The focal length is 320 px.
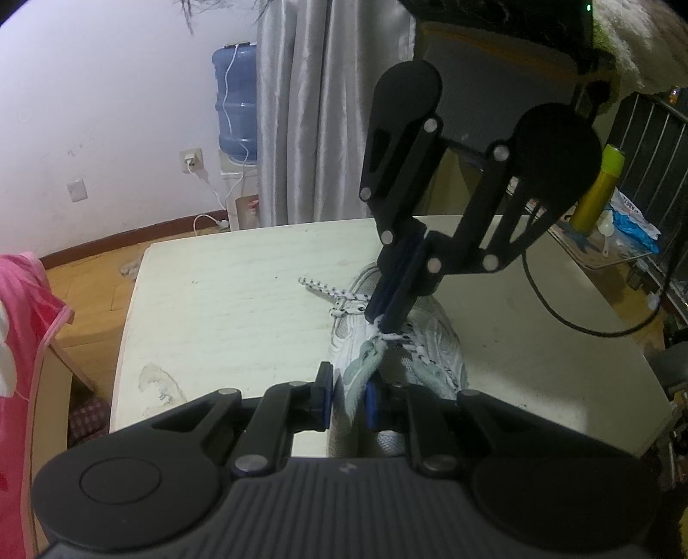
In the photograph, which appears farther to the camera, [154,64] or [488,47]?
[154,64]

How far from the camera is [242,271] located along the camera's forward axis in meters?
0.32

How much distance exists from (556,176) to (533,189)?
1.2 centimetres

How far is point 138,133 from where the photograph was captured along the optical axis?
2.917 feet

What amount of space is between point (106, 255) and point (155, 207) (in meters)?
0.34

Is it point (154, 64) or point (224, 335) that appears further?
point (154, 64)

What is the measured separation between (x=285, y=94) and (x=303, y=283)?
666 mm

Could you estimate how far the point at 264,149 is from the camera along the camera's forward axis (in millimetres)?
856

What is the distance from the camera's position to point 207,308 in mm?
279

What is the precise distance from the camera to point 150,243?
1.21m

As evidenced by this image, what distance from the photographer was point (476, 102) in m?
0.12

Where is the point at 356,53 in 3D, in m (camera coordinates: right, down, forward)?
(0.017, -0.477, 0.512)

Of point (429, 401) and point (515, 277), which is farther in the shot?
point (515, 277)

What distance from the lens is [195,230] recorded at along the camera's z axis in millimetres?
1258

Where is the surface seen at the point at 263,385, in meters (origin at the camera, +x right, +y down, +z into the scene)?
(-0.065, 0.071, 0.233)

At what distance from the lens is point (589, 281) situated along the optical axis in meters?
0.37

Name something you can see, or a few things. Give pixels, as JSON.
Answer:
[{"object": "lace", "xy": [389, 338]}]

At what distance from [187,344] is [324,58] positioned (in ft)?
2.38
